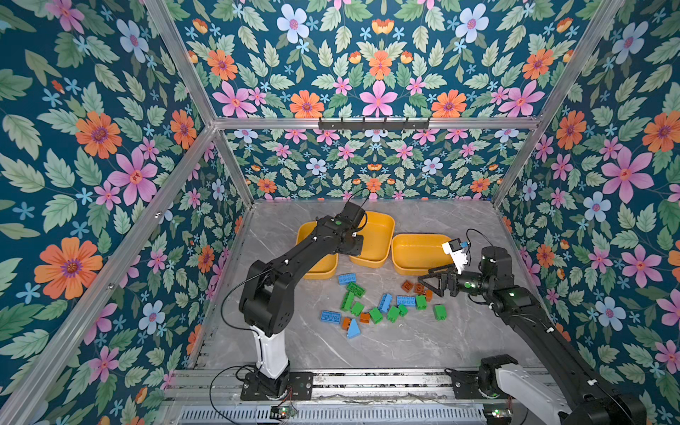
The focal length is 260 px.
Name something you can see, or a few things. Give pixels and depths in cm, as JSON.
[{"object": "blue lego brick", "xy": [335, 318], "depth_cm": 86.3}, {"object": "blue lego brick", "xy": [345, 279], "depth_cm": 95.6}, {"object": "blue flat lego brick", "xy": [406, 300], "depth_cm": 89.8}, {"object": "aluminium front rail", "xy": [385, 396], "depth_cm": 73.8}, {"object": "green lego brick", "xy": [440, 312], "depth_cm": 89.1}, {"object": "brown lego brick", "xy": [365, 317], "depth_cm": 87.5}]
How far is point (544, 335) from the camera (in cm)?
49.5
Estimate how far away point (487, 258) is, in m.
0.620
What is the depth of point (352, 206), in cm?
72.9
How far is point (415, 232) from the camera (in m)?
1.110
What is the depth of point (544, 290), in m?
0.961
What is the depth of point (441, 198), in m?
1.255
